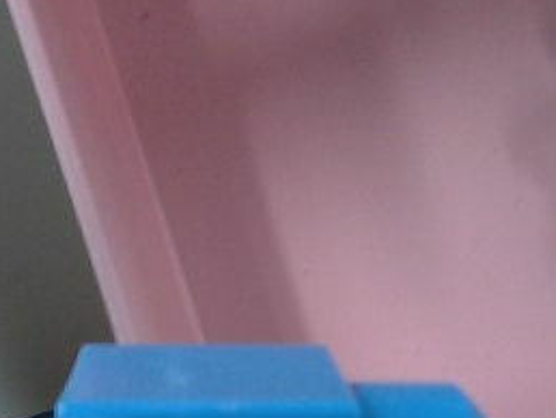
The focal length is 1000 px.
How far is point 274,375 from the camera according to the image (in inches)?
5.25

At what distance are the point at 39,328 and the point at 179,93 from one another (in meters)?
0.09

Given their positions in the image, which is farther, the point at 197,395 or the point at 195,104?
the point at 195,104

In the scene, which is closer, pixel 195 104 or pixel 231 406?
pixel 231 406

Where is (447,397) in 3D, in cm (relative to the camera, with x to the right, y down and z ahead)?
(2.4, 2.7, 14.2)

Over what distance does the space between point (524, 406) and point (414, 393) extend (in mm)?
186

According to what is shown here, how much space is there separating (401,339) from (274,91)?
86mm

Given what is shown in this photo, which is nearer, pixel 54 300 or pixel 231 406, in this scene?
pixel 231 406

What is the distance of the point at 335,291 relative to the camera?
1.012 feet

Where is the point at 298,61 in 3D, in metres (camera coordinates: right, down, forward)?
(0.006, -0.045, 0.305)

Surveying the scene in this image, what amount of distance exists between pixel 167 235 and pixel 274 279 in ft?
0.12

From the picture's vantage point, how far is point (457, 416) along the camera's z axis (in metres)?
0.14

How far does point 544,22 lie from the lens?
12.22 inches

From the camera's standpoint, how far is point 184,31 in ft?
0.99

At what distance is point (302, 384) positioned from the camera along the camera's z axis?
0.13m

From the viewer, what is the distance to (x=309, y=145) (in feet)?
1.01

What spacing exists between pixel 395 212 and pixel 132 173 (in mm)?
82

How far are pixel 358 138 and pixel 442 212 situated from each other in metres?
0.03

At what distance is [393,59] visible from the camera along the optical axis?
0.31 meters

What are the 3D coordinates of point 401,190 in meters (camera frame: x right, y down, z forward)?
(0.038, -0.005, 0.309)

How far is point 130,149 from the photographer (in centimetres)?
29.5
